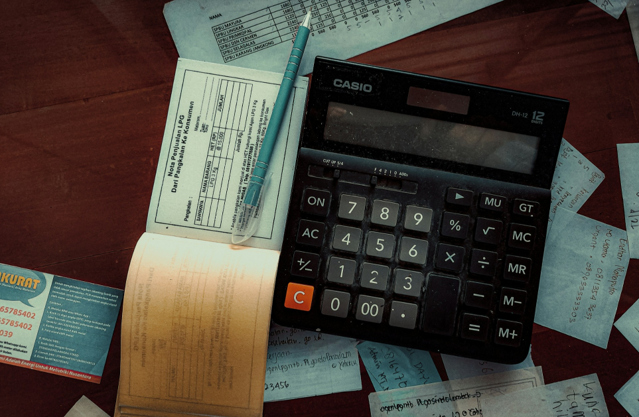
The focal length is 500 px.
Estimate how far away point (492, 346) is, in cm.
33.6
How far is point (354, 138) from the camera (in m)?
0.346
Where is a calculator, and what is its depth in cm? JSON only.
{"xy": [418, 211], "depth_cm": 33.9}
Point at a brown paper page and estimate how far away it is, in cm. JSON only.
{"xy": [196, 327], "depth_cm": 34.5}
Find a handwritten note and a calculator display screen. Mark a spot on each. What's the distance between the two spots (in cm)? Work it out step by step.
Handwritten note: pixel (581, 277), depth ≈ 37.5 cm
Calculator display screen: pixel (431, 137), depth ≈ 34.6 cm
Gap across the image ≈ 15.5 cm
Depth gap = 37.5 - 34.6 = 2.9 cm
Straight-line distance = √(gap across the image² + depth gap²) = √(15.5² + 2.9²) = 15.8 cm
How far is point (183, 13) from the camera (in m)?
0.379
